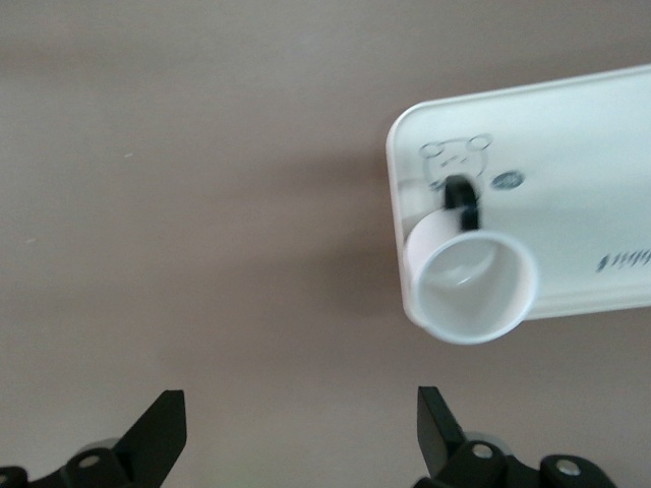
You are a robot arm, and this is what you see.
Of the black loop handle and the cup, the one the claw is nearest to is the black loop handle.
